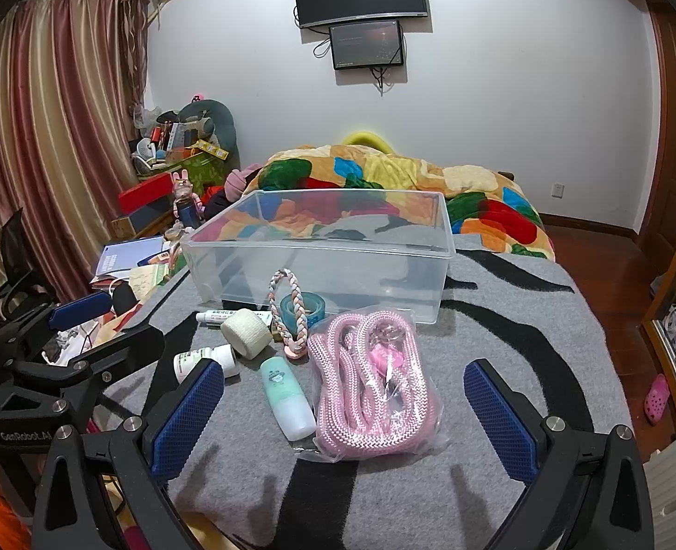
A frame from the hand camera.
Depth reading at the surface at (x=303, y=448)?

approximately 15.5 centimeters

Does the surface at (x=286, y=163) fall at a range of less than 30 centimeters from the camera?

no

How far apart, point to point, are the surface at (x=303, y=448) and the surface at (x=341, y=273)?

approximately 13.7 centimeters

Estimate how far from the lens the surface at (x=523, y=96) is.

approximately 117.2 centimeters

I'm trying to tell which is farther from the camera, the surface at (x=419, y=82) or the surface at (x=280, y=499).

the surface at (x=419, y=82)

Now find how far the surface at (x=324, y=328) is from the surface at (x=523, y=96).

approximately 181.5 centimeters

